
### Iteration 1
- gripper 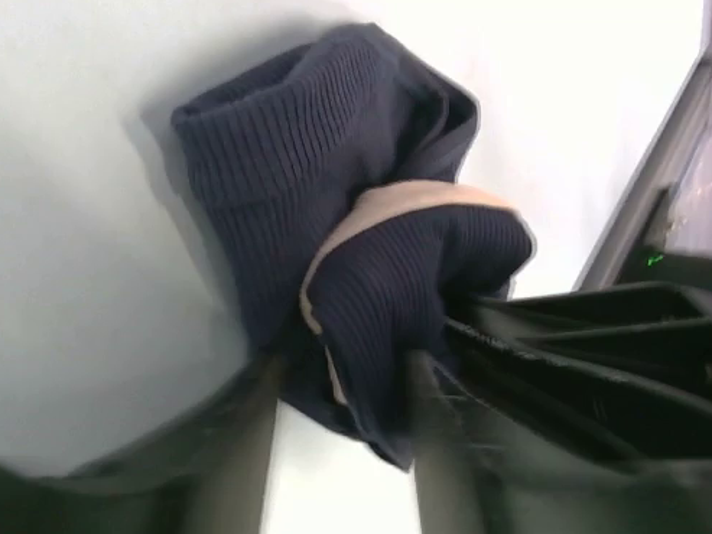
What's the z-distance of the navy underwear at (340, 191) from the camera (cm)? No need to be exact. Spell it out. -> Fifteen centimetres.
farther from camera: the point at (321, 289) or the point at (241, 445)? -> The point at (321, 289).
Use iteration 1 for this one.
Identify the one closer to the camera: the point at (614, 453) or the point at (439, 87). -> The point at (614, 453).

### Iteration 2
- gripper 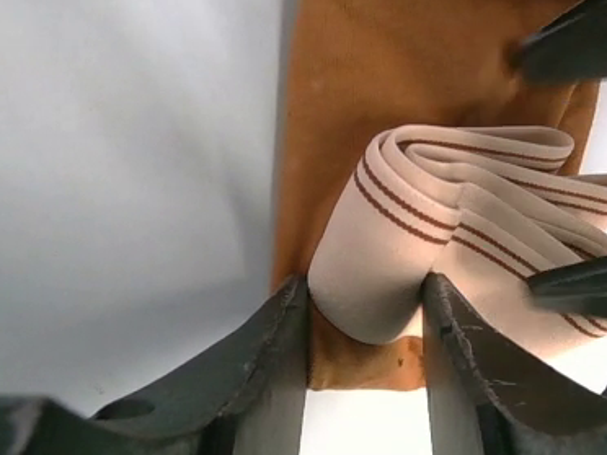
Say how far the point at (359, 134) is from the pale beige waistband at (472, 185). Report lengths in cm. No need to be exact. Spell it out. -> Three centimetres.
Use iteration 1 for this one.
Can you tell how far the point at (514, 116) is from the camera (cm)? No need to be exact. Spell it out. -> Twenty-six centimetres.
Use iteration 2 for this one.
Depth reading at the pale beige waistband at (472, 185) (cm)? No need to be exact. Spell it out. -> Fourteen centimetres.
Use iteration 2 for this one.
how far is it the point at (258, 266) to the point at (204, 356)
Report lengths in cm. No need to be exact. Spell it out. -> Five centimetres.
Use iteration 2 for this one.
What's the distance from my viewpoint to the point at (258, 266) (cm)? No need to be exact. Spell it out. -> Fifteen centimetres.
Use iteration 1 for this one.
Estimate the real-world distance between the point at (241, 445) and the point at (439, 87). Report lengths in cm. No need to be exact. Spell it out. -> Twelve centimetres.
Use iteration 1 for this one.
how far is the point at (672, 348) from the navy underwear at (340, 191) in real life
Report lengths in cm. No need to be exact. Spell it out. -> Ten centimetres.
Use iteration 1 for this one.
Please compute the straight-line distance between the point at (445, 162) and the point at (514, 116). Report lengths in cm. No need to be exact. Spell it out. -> Ten centimetres.
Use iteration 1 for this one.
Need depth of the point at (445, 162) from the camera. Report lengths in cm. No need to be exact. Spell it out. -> Seventeen centimetres.
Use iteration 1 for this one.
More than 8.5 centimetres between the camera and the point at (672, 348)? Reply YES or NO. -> YES.
